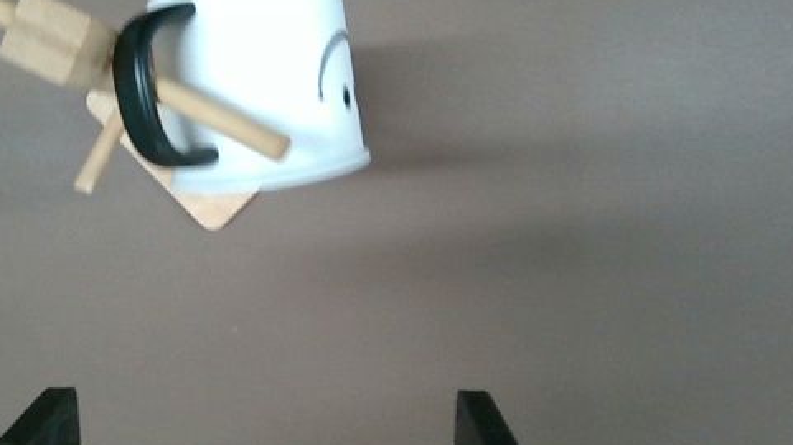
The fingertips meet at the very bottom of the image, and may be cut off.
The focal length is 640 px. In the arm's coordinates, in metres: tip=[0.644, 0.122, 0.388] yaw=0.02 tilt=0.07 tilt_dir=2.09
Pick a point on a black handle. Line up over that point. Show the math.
Black handle: pixel (132, 73)
Going straight down, the gripper lands at: (313, 243)
Error right in the picture ≈ -0.053 m
Error up in the picture ≈ 0.101 m
Picture right, in the arm's axes = (cos(yaw), sin(yaw)) = (cos(0.02), sin(0.02)) = (1.000, 0.020)
Picture up, in the arm's axes = (-sin(yaw), cos(yaw)) = (-0.020, 1.000)
Move = error right × picture right + error up × picture up = -0.053 × (1.000, 0.020) + 0.101 × (-0.020, 1.000) = (-0.055, 0.100) m
New position = tip + move = (0.644, 0.122) + (-0.055, 0.100) = (0.589, 0.222) m
Distance to move = √((-0.055)² + 0.100²) = 0.114 m
Lined up to begin with (within 0.02 m)? 0.114 ≥ 0.02, so no
